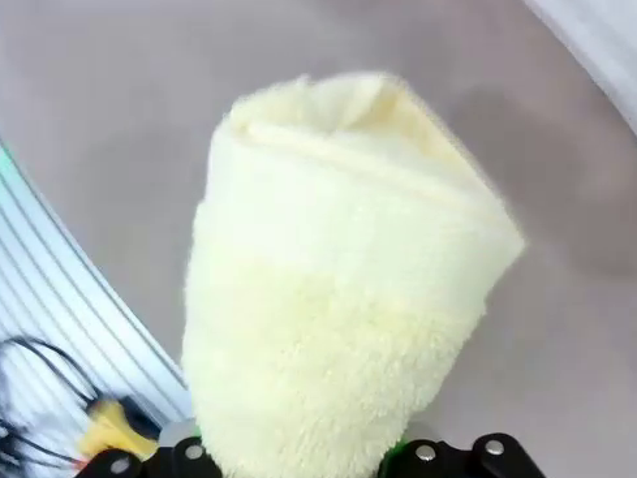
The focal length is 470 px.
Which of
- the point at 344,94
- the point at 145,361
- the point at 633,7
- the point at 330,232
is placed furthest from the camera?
the point at 145,361

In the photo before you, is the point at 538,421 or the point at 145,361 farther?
the point at 145,361

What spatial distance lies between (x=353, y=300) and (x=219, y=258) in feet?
0.09

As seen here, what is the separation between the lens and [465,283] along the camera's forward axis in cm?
9.3

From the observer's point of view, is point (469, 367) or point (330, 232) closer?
point (330, 232)

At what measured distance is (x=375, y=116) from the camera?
0.11 m

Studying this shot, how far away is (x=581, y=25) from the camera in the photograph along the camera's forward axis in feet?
0.69

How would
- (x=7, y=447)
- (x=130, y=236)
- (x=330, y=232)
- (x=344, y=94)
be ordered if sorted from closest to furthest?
1. (x=330, y=232)
2. (x=344, y=94)
3. (x=130, y=236)
4. (x=7, y=447)

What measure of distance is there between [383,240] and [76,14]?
1.041 feet

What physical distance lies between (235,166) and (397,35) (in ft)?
0.64

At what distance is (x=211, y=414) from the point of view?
99 millimetres

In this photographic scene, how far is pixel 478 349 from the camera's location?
263 mm

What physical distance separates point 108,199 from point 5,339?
37.1 cm

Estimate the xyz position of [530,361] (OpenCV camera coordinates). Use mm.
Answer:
(128, 71, 258)

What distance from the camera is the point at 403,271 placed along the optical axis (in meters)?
0.09

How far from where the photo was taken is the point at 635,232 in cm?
23.4

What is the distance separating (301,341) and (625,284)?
0.784 feet

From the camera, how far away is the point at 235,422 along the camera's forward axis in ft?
0.32

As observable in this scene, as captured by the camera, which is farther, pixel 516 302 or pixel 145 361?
pixel 145 361

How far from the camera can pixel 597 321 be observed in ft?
0.81

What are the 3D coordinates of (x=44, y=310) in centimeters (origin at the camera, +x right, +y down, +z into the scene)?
(-32.3, 8.0, 49.1)

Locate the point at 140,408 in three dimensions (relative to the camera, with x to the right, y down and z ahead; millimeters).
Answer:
(-201, 189, 482)

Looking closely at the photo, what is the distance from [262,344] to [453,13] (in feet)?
0.74
